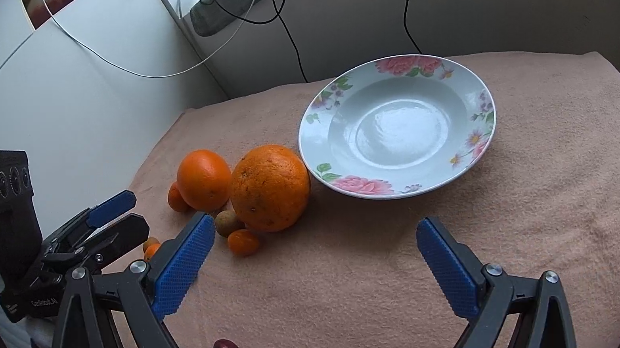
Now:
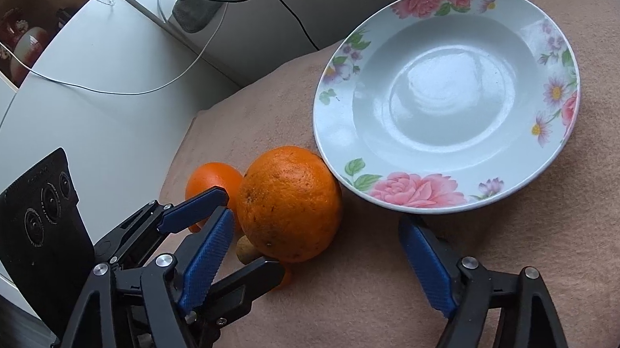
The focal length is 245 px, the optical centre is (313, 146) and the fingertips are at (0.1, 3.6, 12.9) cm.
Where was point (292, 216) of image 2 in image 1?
[276, 189]
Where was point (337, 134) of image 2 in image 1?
[314, 145]
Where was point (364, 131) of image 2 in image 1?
[334, 147]
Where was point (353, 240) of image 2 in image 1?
[312, 223]
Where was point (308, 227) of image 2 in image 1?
[285, 200]
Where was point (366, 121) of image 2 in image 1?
[337, 140]
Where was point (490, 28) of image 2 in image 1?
[443, 91]
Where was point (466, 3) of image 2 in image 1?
[431, 70]
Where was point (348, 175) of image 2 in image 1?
[318, 171]
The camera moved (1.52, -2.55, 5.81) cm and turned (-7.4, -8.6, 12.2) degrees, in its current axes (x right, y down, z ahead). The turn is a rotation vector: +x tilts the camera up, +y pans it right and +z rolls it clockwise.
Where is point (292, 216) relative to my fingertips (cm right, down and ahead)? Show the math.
In image 1: (276, 189)
Lens distortion: small
With the camera's turn undone = (276, 189) rotated by (7.4, 8.6, -12.2) degrees = (319, 160)
Parallax in y = 160 - 216 = -56 px
Pixels from centre = 160 - 146 = 14 px
Depth = (focal length * move down - pixels from centre * move ahead) / parallax = (245 * (-2.55) - 14 * 5.81) / (-56) = (-624.75 - 81.34) / (-56) = -706.09 / (-56) = 12.6 cm
Right of the camera = (x - centre x) * depth / focal length = (292 - 313) * 12.6 / 245 = -1.1 cm
Down from the camera = (y - centre y) * depth / focal length = (216 - 146) * 12.6 / 245 = 3.6 cm
Offset = (right, down, depth) - fingertips = (-1.1, 3.6, 12.6) - (0.1, 3.6, 12.9) = (-1.2, 0.0, -0.3) cm
Between the fingers? yes
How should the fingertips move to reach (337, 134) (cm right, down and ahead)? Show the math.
In image 1: (314, 145)
Lens distortion: small
With the camera's turn undone = (314, 145) rotated by (7.4, 8.6, -12.2) degrees = (347, 109)
Parallax in y = 109 - 134 = -25 px
Pixels from centre = 109 - 146 = -37 px
Depth = (focal length * move down - pixels from centre * move ahead) / parallax = (245 * (-2.55) - (-37) * 5.81) / (-25) = (-624.75 - (-214.97)) / (-25) = -409.78 / (-25) = 16.4 cm
Right of the camera = (x - centre x) * depth / focal length = (337 - 313) * 16.4 / 245 = 1.6 cm
Down from the camera = (y - centre y) * depth / focal length = (134 - 146) * 16.4 / 245 = -0.8 cm
Offset = (right, down, depth) - fingertips = (1.6, -0.8, 16.4) - (0.1, 3.6, 12.9) = (1.5, -4.4, 3.5) cm
Between the fingers? no
